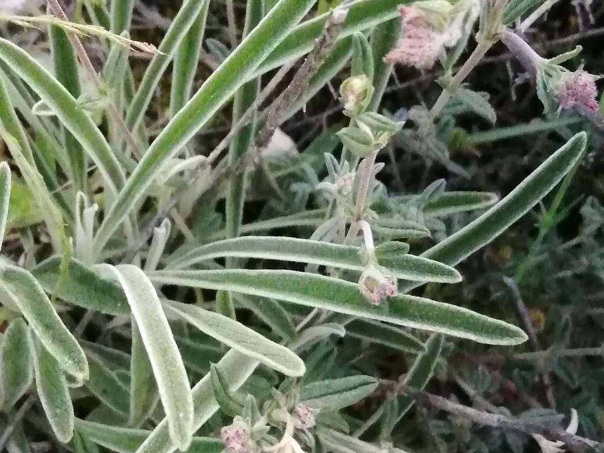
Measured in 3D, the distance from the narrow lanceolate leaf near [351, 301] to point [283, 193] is 8cm.
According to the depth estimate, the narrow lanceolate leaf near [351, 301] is 25cm from the camera.
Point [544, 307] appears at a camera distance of 34cm.
